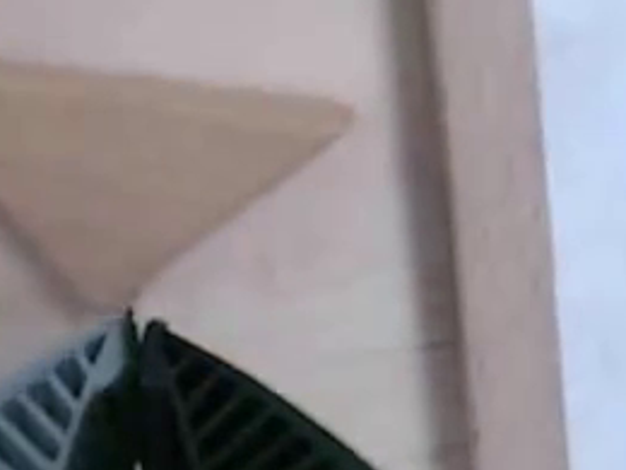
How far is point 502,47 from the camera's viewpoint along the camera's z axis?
0.110m

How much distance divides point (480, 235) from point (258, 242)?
2.3cm

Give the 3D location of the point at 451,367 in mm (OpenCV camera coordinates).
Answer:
(15, 15, 127)

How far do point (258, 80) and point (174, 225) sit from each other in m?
0.018

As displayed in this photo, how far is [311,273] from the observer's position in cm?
12.0

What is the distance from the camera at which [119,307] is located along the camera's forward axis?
120 mm

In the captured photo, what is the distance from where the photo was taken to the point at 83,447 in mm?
107

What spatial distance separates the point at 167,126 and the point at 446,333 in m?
0.039

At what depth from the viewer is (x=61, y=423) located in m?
0.110

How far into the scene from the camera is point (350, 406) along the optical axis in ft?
0.419

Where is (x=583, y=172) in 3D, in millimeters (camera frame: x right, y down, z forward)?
(28, -7, 120)

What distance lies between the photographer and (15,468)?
0.340 feet

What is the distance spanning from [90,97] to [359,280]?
35 millimetres

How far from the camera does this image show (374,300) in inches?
4.80

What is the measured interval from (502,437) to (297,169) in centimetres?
4.1

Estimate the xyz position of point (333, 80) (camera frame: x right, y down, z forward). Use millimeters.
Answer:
(2, -16, 110)

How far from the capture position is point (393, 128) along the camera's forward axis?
4.47 inches
